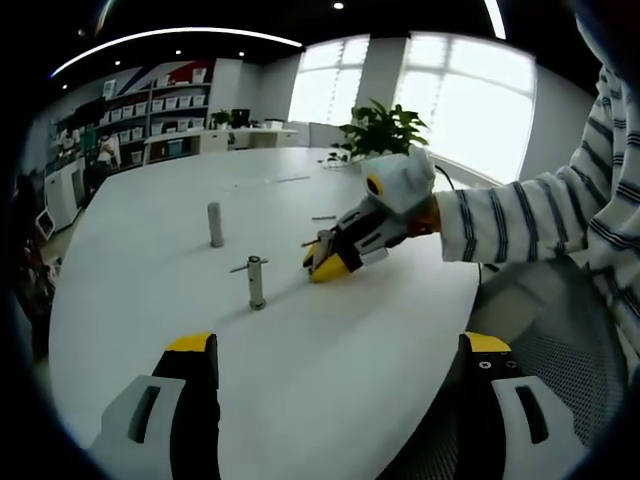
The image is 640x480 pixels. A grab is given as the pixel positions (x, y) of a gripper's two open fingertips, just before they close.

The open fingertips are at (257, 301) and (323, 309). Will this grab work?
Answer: No

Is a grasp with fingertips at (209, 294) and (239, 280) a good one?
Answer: No

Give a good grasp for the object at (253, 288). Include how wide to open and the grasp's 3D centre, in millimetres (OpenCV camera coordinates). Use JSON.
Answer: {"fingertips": [[230, 279], [288, 285]], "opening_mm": 62, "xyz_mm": [-77, 38, 203]}

